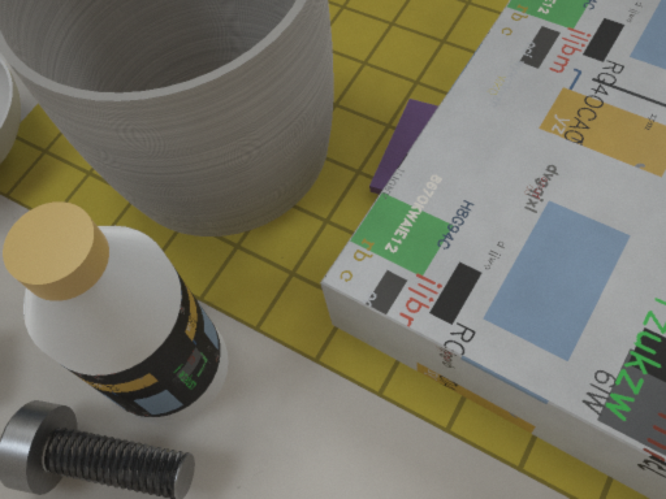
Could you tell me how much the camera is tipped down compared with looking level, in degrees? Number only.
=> 62
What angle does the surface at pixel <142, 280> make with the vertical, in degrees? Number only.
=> 30
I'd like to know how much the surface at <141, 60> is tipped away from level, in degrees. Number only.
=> 82
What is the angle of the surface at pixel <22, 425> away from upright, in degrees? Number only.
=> 75
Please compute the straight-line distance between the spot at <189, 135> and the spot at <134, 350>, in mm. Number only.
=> 86
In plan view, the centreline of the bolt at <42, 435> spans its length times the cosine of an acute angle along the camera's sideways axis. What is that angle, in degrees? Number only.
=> 12
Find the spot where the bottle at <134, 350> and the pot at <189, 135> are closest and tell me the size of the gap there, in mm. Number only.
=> 34
